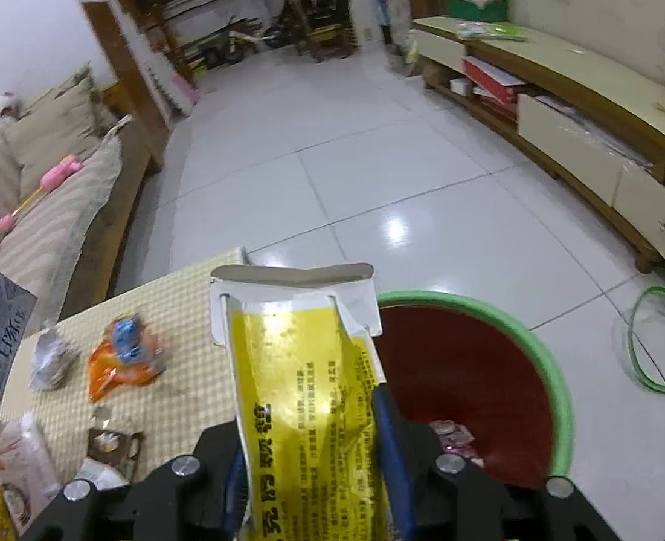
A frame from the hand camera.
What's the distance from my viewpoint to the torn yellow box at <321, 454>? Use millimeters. ~90 millimeters
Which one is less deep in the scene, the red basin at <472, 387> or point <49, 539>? point <49, 539>
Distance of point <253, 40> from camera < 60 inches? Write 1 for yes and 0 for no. 0
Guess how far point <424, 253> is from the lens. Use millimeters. ~992 millimeters
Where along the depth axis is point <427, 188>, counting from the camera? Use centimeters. ~118.8 centimeters
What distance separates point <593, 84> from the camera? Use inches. ~29.1 inches
